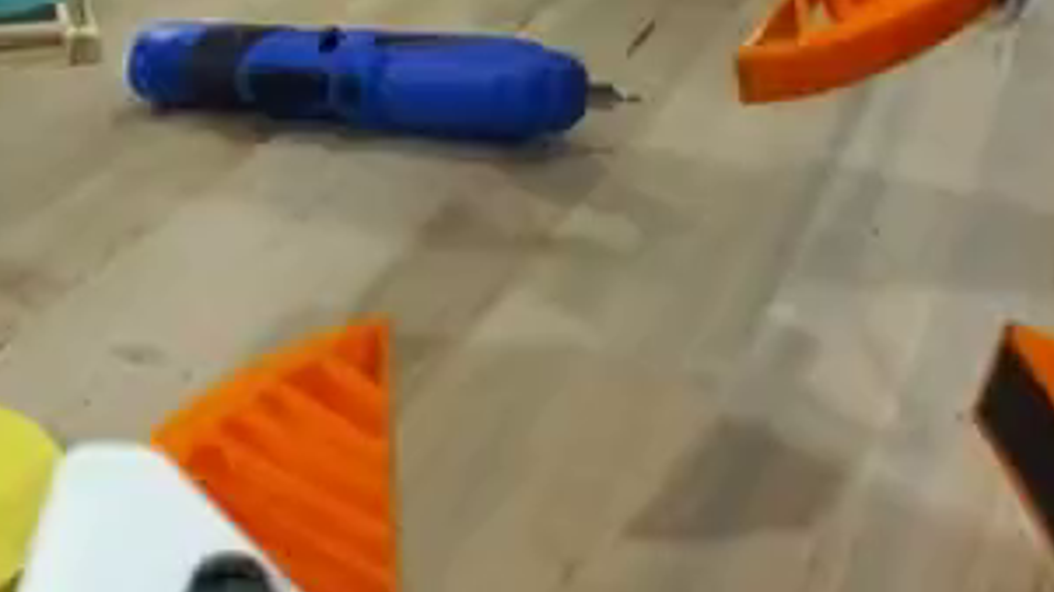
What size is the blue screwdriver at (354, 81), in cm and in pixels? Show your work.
Real size ≈ 23.8 cm
Edges: (130, 70), (623, 95)
Size in the image = √((623 − 130)² + (95 − 70)²) = 494 px
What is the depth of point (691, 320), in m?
0.48
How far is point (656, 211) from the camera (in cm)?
54.3
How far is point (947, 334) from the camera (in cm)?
48.3
